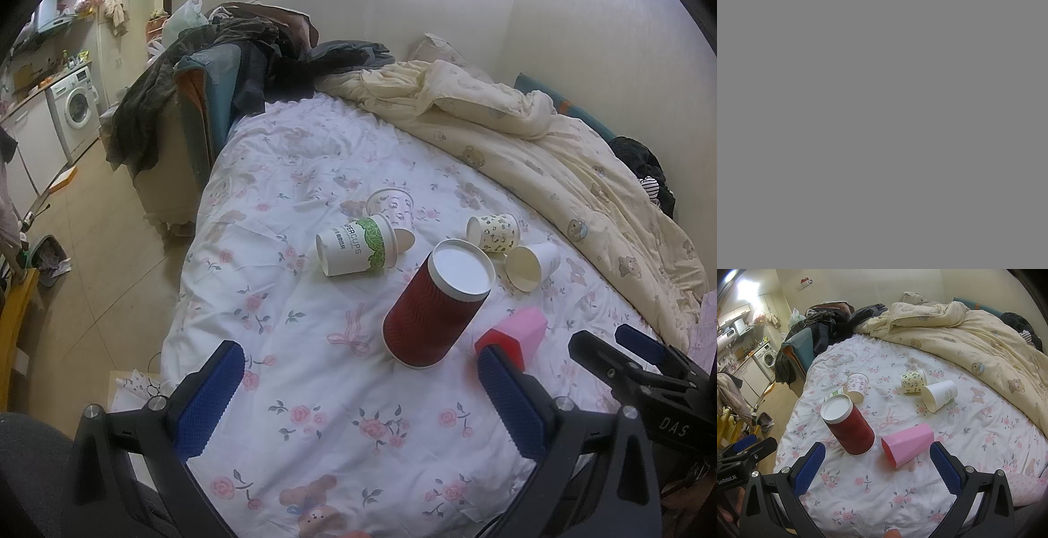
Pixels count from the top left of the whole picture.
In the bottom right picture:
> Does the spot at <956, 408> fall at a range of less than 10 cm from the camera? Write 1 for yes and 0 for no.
0
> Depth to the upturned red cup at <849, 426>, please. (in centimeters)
21.2 cm
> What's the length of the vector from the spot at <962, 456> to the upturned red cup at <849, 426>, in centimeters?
23.7 cm
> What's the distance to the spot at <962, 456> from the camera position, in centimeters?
20.9 cm
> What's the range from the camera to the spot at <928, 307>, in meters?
0.449 m
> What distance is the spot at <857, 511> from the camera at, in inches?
6.9 in
